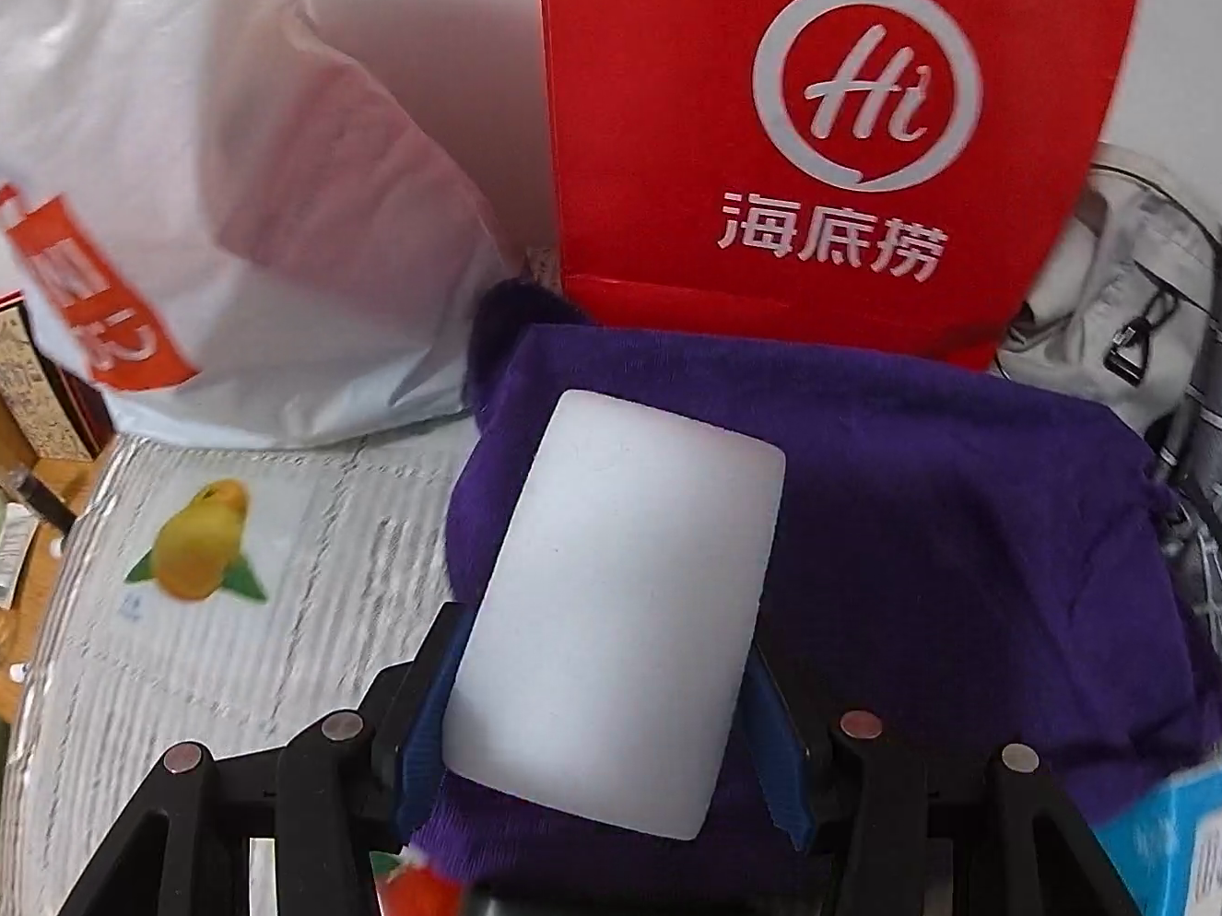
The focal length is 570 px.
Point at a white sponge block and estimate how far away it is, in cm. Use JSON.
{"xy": [619, 616], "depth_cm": 9.8}
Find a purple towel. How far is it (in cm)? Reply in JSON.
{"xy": [960, 560], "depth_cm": 21.4}
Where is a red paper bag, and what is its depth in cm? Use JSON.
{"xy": [831, 90], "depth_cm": 14.9}
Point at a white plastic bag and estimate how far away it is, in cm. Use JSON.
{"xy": [177, 155], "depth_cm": 9.8}
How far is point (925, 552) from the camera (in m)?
0.217
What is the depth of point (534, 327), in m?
0.239
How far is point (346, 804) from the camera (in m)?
0.060
